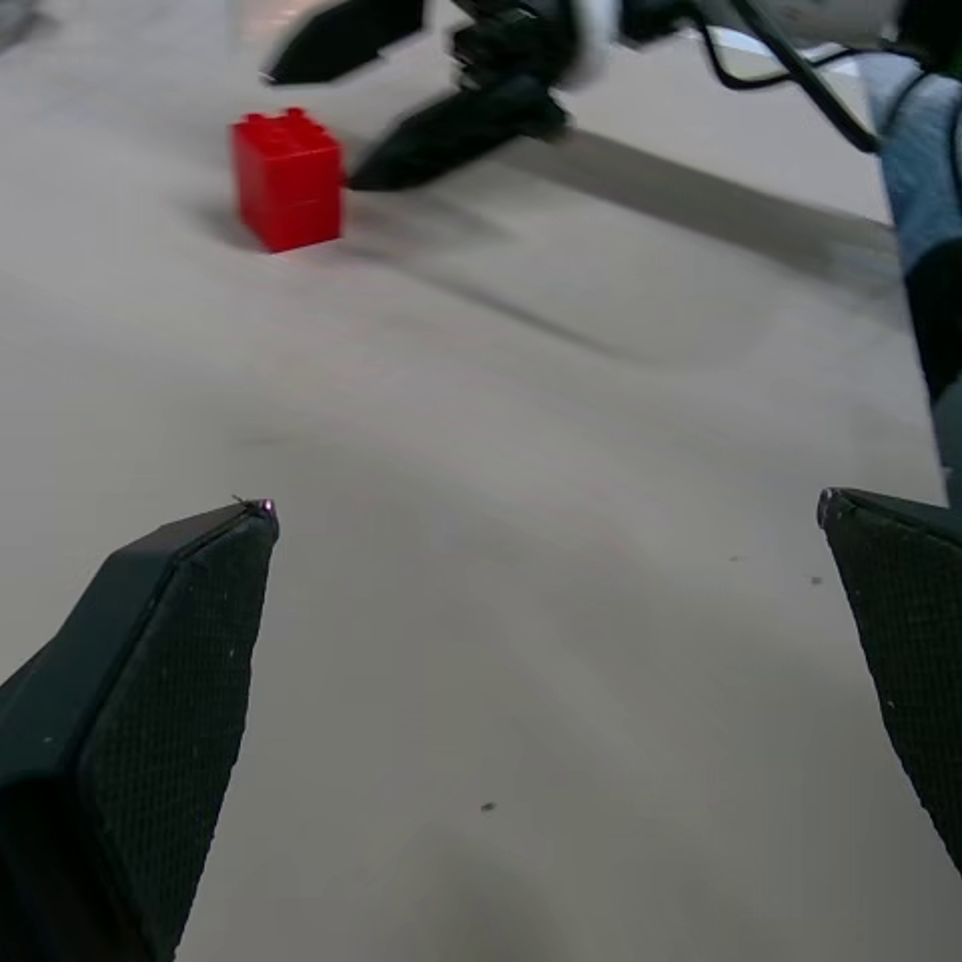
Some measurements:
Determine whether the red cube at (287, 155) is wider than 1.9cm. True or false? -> True.
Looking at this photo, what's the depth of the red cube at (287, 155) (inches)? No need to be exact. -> 11
